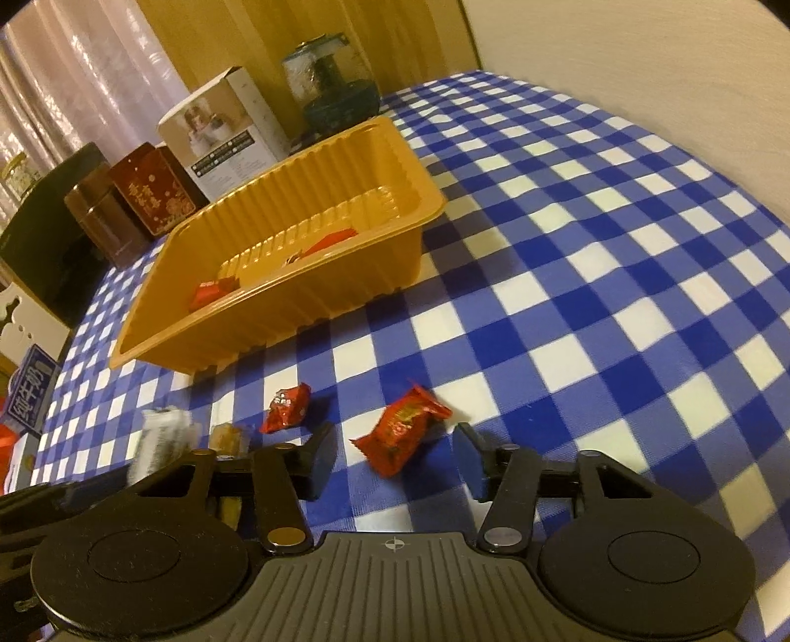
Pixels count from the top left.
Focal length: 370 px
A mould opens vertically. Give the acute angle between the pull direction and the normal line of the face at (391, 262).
74 deg

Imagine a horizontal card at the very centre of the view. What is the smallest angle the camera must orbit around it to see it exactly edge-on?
45 deg

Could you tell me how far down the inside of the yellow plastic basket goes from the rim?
61 mm

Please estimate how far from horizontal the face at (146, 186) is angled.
90 deg

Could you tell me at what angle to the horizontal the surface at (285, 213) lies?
73 deg

